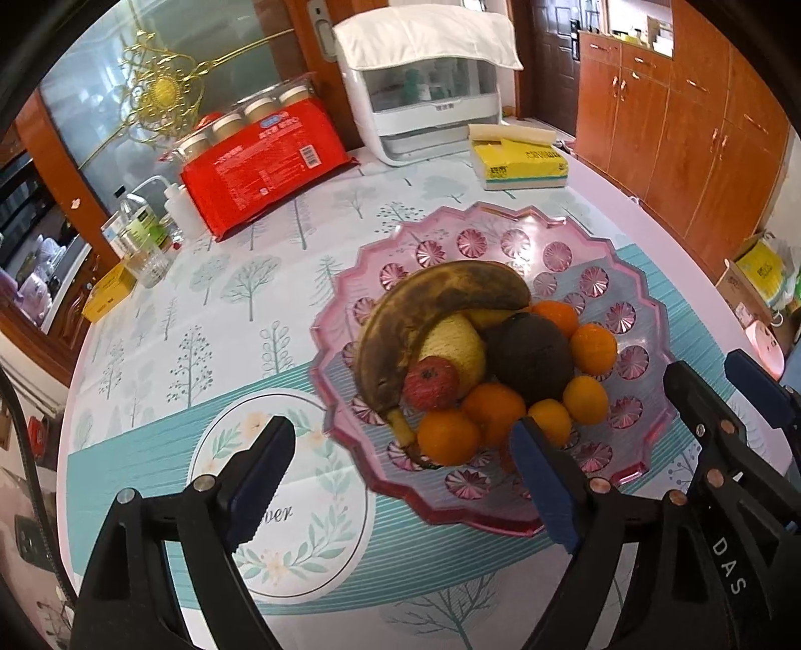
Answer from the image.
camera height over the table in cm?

roughly 24.0 cm

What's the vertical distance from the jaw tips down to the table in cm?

roughly 11.4 cm

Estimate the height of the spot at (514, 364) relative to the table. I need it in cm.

roughly 6.3 cm

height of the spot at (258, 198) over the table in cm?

roughly 4.1 cm

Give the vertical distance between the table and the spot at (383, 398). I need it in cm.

roughly 7.7 cm

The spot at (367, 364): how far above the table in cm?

roughly 9.2 cm

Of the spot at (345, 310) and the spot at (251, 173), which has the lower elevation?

the spot at (345, 310)

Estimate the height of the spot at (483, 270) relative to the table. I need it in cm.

roughly 10.2 cm

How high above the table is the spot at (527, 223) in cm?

roughly 5.9 cm

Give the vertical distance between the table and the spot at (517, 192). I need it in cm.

roughly 0.0 cm

